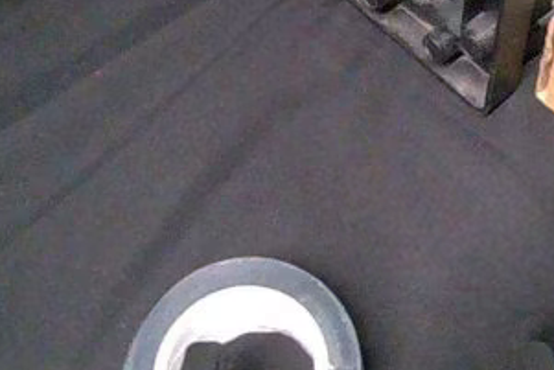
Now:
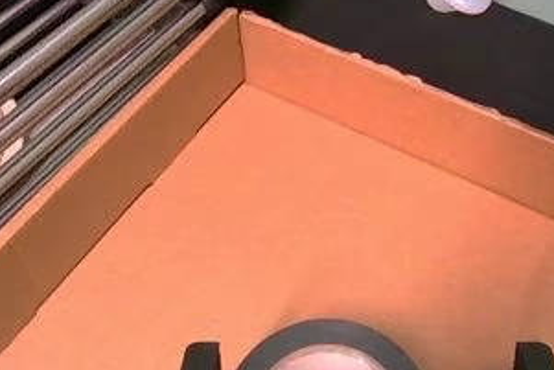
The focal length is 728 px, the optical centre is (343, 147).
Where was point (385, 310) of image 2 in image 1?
out of view
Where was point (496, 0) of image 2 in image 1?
out of view
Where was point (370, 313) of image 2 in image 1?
out of view
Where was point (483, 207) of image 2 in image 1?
out of view
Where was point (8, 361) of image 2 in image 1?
out of view
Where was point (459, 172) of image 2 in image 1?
out of view
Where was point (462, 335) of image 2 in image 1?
out of view
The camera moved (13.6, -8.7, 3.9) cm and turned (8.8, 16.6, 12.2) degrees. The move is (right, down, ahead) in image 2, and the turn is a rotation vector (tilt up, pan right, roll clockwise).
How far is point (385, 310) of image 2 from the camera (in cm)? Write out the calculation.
In image 1: out of view, so can't triangulate
Estimated depth: about 25.1 cm
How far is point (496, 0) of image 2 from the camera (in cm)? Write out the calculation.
In image 1: out of view, so can't triangulate
Estimated depth: about 35.6 cm
